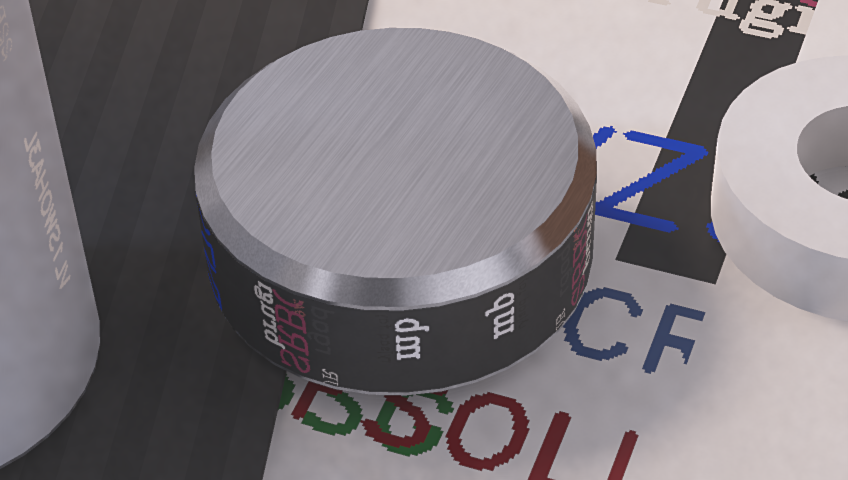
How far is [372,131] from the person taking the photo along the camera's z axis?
0.404 m

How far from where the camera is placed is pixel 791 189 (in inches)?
16.34

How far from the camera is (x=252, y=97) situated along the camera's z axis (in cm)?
41.3

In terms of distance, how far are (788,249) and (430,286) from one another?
83 mm

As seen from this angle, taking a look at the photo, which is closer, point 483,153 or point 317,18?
point 483,153

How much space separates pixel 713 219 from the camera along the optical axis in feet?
1.424

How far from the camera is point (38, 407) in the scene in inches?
15.01

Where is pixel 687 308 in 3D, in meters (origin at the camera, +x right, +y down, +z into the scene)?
(0.057, 0.015, 0.417)

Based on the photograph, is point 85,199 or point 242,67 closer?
point 85,199

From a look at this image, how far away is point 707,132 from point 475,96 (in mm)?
73

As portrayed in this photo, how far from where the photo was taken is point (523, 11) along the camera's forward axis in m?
0.490

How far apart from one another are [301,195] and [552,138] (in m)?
0.054

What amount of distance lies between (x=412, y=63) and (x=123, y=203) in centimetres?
7.7

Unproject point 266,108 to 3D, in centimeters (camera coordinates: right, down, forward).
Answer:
(-3.4, -2.8, 41.0)

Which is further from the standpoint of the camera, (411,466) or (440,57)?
(440,57)

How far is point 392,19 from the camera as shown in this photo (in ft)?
1.605

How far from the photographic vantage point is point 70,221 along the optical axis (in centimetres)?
37.7
